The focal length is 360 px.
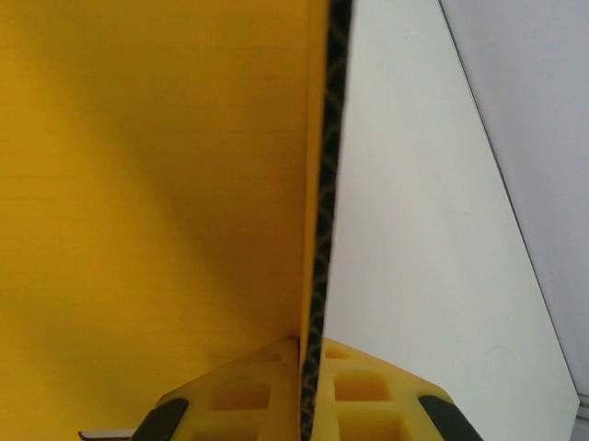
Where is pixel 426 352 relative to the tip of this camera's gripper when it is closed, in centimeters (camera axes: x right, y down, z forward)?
(11.0, 7.8, 21.3)

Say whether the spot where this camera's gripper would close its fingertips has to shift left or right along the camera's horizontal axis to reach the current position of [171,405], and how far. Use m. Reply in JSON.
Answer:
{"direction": "left", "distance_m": 0.022}

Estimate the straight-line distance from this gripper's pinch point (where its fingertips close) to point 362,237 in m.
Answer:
0.182

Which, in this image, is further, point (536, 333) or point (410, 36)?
point (536, 333)

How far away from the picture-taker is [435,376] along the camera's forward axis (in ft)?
1.023

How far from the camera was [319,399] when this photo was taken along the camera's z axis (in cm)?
6.3

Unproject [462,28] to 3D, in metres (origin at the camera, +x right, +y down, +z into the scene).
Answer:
(0.183, -0.212, 0.393)

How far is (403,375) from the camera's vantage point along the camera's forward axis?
7.1cm

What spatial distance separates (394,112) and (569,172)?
0.793 ft

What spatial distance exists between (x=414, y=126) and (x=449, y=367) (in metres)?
0.222

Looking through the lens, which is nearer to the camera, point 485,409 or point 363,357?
point 363,357

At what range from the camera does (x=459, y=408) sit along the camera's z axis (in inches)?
13.04

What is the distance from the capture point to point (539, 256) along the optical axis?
1.538 ft

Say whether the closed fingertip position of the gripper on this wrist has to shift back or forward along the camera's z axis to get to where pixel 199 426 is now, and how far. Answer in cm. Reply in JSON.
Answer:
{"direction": "back", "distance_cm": 3.8}

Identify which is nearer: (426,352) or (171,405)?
(171,405)

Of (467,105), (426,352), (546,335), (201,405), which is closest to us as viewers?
(201,405)

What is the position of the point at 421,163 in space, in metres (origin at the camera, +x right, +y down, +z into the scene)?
(0.114, -0.051, 0.326)

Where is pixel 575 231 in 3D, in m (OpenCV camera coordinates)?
(0.333, 0.014, 0.424)

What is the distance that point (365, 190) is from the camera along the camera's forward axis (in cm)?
27.4

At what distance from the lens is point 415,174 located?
1.045ft

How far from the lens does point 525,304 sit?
44.4cm

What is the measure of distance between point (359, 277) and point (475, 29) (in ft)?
1.036

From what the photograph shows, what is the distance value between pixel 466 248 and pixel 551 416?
29.8cm

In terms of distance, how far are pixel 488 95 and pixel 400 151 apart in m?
0.190

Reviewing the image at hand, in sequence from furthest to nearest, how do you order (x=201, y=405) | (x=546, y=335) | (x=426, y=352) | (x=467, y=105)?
1. (x=546, y=335)
2. (x=467, y=105)
3. (x=426, y=352)
4. (x=201, y=405)

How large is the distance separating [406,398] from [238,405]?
0.102 feet

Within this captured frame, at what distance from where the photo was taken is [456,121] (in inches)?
14.72
